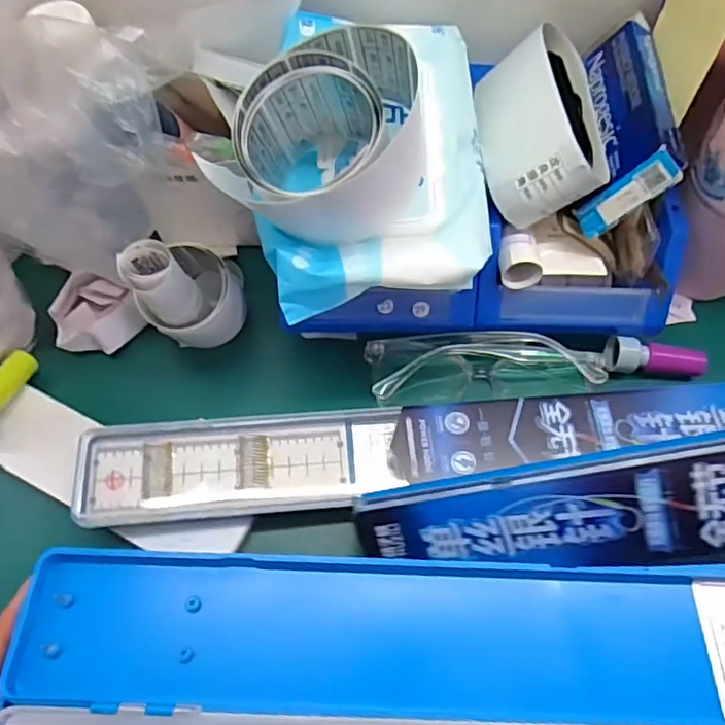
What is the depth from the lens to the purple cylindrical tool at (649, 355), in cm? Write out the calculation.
Edge pixels: (603, 353), (708, 362)
Physical span across the view ≈ 6.7 cm
Span in the image = √((708 - 603)² + (362 - 353)²) = 105 px
Focal length ≈ 600 px
Depth = focal length · physical span / span in the image = 600 · 6.7 / 105 = 38.3 cm
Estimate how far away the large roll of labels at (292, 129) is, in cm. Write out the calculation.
Edge pixels: (193, 154), (426, 154)
Physical span across the view ≈ 11.1 cm
Span in the image = 426 - 193 = 233 px
Depth = focal length · physical span / span in the image = 600 · 11.1 / 233 = 28.6 cm
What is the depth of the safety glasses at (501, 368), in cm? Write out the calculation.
Edge pixels: (370, 375), (604, 357)
Physical span across the view ≈ 14.8 cm
Span in the image = √((604 - 370)² + (375 - 357)²) = 235 px
Depth = focal length · physical span / span in the image = 600 · 14.8 / 235 = 37.8 cm
